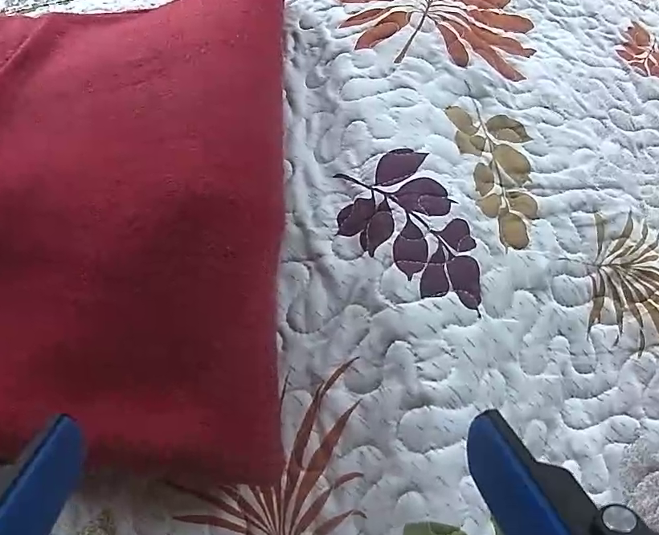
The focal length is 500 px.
What's the depth to pixel 478,179? No need to be exact. 26 cm
Could you work out the distance between pixel 232,152 and pixel 304,188? No need to be exact. 7 cm
Let me know the depth of pixel 269,146. No need to be exact. 21 cm
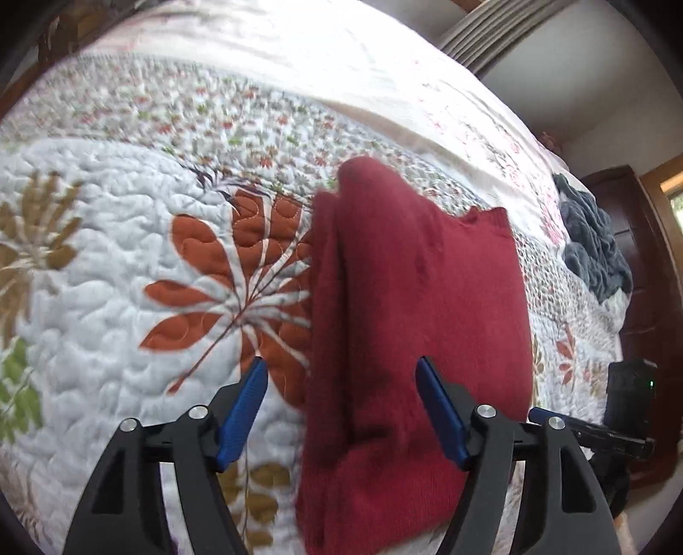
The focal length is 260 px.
What's the depth to pixel 432,404? No need to be exact. 9 cm
Could you work out the distance between pixel 432,404 and pixel 478,239? No need to be exact. 21 cm
Let me know the depth of pixel 475,236. No need to be exact. 24 cm
